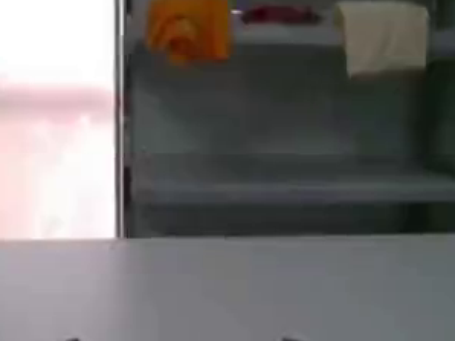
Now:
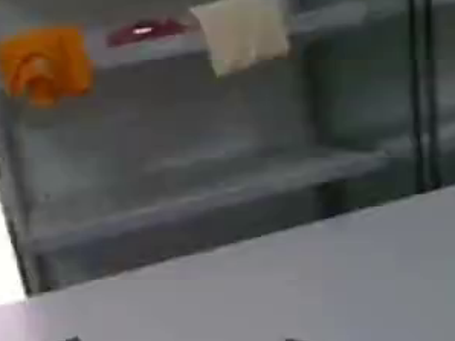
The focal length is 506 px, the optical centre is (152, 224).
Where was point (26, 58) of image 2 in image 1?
[172, 18]
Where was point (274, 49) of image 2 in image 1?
[409, 60]
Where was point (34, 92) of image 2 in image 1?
[173, 51]
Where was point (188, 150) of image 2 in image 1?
[286, 140]
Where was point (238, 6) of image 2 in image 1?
[386, 11]
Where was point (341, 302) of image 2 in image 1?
out of view
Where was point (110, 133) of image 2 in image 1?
[217, 107]
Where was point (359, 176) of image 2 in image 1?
[451, 205]
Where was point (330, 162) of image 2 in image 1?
[431, 184]
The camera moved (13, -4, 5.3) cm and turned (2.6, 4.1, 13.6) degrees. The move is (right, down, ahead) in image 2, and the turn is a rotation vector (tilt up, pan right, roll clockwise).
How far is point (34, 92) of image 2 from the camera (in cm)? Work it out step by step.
In image 1: (173, 51)
Lens distortion: small
Without the rotation = (173, 51) rotated by (-2.6, -4.1, -13.6) degrees = (99, 80)
Disparity in x = 99 - 34 = 65 px
Pixels from centre = 99 - 152 = -53 px
Depth = (focal length × move right - pixels from centre × move ahead) / disparity = (506 × 13 - (-53) × 5.3) / 65 = (6578 - (-280.9)) / 65 = 6858.9 / 65 = 105.5 cm
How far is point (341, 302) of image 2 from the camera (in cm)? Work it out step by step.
In image 1: out of view, so can't triangulate
Depth ≈ 44.1 cm
